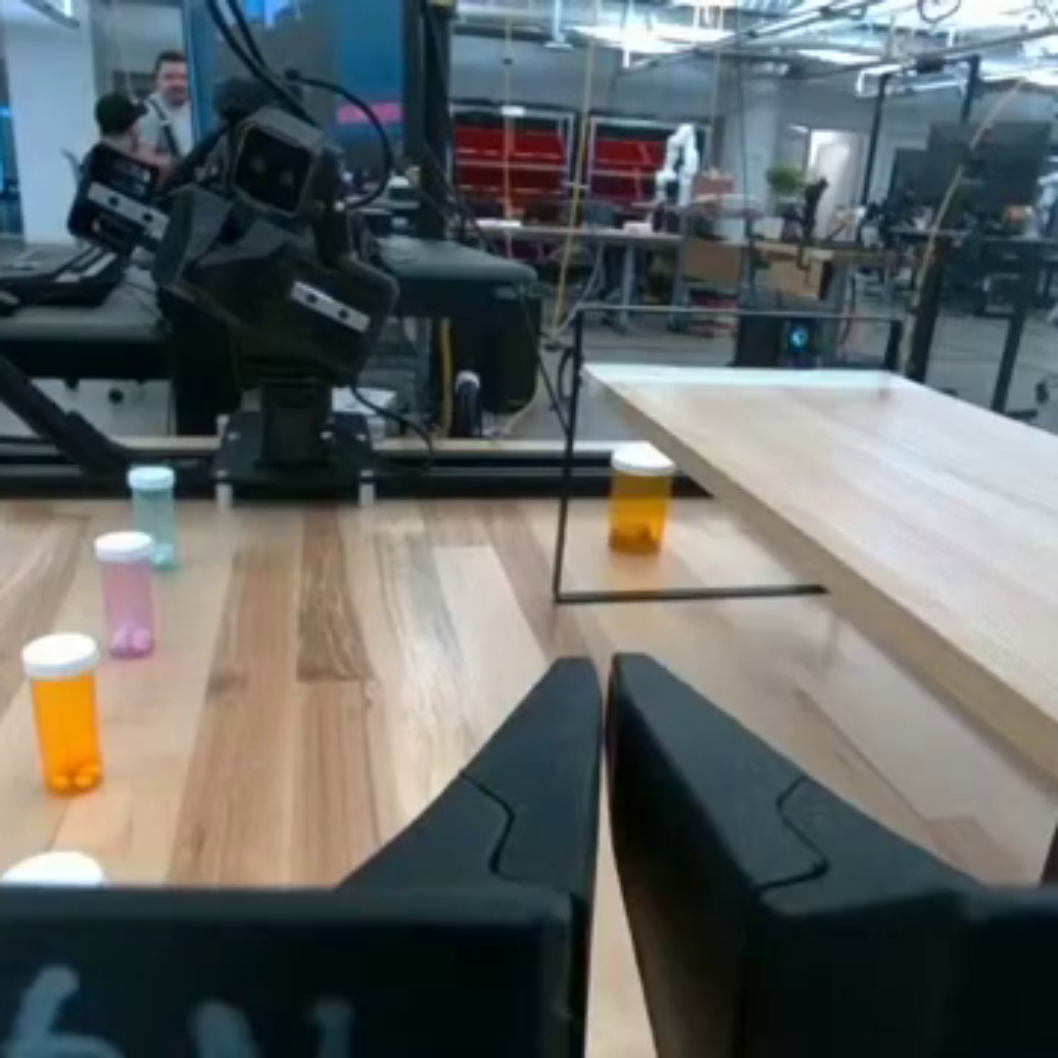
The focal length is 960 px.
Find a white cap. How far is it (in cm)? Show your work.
Pixel: (63, 656)
Edge pixels: (22, 655), (98, 655)
Size in pixels = 98 - 22 = 76 px
Actual size ≈ 2.8 cm
Distance from the camera = focal length × actual size / size in pixels = 960 × 2.8 / 76 = 35.4 cm
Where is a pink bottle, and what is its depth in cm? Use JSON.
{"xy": [127, 548], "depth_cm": 47.1}
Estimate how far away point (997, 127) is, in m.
3.593
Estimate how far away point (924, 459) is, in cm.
39.4
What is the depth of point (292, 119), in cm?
55.5
